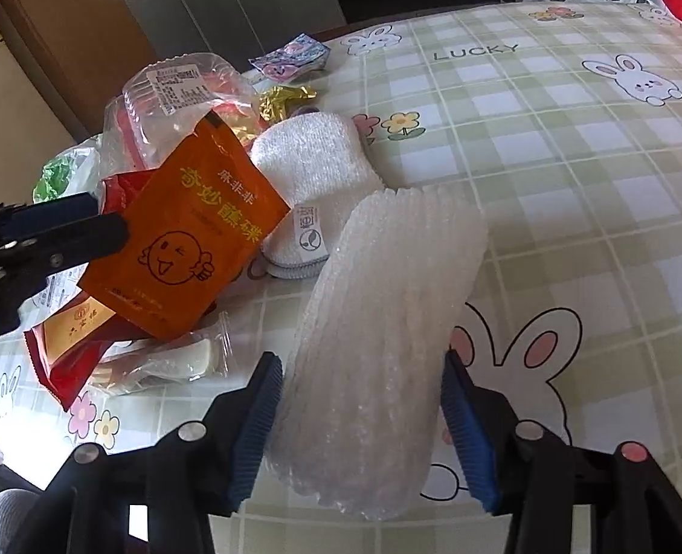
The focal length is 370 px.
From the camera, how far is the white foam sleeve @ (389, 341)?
4.2 inches
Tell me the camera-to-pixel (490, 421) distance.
3.1 inches
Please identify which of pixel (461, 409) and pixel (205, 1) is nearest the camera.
pixel (461, 409)
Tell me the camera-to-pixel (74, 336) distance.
7.4 inches
